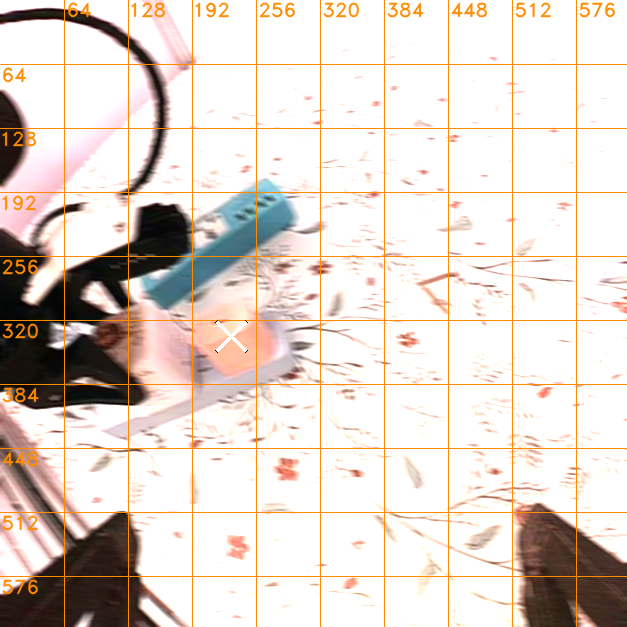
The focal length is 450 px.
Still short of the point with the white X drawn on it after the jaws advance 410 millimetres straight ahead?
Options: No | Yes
No
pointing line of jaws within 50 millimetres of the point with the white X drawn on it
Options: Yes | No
No
